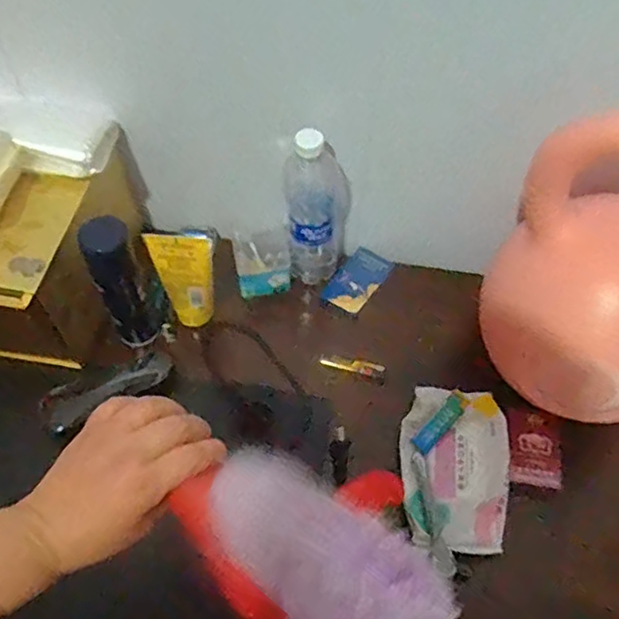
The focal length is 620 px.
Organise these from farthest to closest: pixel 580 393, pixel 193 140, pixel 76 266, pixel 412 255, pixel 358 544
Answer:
pixel 412 255
pixel 193 140
pixel 76 266
pixel 580 393
pixel 358 544

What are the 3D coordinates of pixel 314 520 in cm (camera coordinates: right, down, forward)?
(0.3, 12.8, 37.7)

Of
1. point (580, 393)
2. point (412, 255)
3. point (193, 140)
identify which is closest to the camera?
point (580, 393)

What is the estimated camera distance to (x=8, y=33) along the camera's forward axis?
2.275 ft

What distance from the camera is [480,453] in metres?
0.669

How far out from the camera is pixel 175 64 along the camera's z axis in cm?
71.6

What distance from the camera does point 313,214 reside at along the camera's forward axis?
740 millimetres

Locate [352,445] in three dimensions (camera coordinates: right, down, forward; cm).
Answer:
(4.9, 15.5, 70.4)

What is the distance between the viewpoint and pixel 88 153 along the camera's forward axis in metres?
0.685

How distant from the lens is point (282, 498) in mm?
390

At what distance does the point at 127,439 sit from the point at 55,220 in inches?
13.73

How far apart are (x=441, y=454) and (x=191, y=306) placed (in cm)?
34.0

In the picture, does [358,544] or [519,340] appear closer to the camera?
[358,544]

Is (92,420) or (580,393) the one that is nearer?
(92,420)

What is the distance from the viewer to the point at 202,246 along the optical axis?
697 millimetres

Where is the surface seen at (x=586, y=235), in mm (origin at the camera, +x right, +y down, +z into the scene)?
(275, -73, 615)

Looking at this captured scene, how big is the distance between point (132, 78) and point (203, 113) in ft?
0.292

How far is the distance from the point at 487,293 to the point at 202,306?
33.7 cm

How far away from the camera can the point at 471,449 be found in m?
0.674

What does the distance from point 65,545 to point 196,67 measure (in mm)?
537

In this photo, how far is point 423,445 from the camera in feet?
2.257

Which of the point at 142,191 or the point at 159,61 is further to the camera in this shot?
the point at 142,191

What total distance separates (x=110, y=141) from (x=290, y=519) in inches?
19.55
